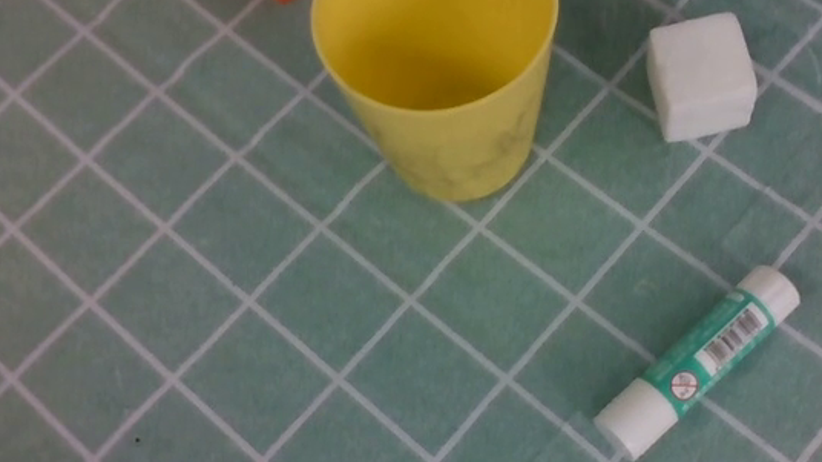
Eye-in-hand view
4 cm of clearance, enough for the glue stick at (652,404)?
Yes
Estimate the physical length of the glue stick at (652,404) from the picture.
8.4 cm
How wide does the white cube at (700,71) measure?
3.6 cm
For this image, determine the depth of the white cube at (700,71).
34.6 cm
